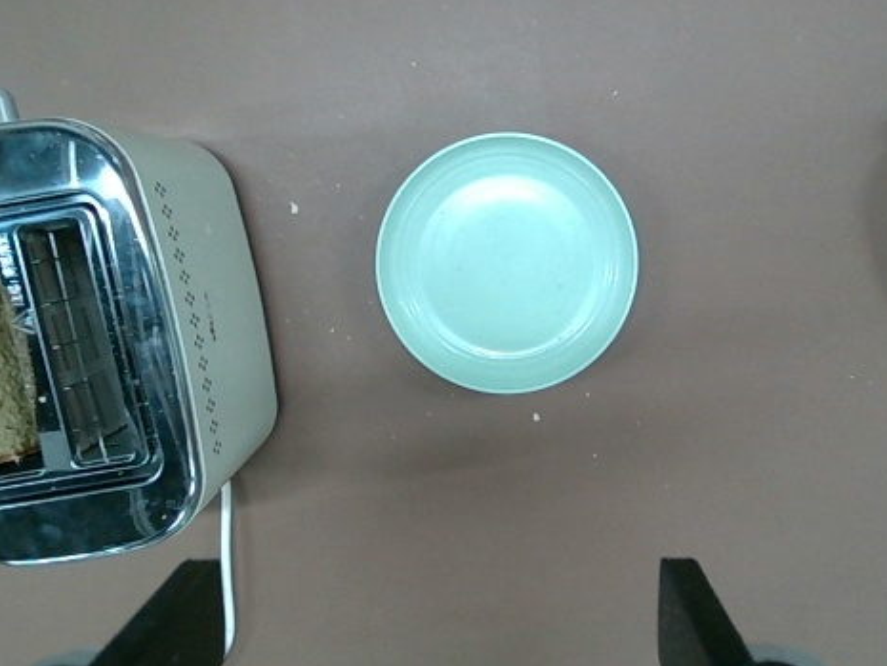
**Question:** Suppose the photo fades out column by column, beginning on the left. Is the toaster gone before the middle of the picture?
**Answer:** yes

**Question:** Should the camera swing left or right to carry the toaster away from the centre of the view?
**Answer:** right

